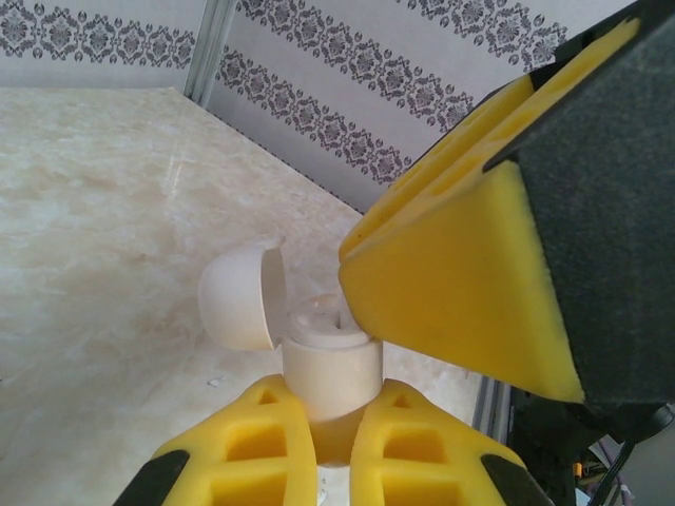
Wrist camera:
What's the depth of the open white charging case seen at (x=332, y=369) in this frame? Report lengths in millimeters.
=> 76
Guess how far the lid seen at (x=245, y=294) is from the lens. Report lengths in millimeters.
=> 76
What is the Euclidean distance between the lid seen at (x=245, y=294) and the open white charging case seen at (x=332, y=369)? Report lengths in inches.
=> 0.8
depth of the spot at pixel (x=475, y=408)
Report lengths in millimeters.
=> 447
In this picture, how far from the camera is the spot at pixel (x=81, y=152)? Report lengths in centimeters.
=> 49.7
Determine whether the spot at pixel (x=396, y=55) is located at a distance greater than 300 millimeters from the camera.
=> yes
